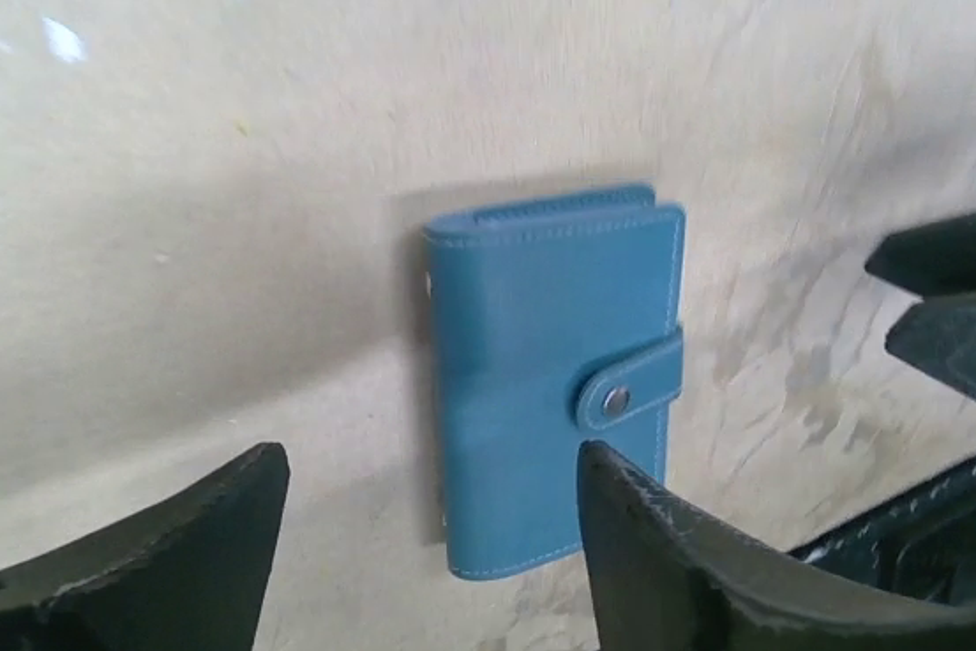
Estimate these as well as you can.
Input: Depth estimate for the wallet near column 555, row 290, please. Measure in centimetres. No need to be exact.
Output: 18 centimetres
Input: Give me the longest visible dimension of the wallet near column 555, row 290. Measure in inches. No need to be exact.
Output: 4 inches
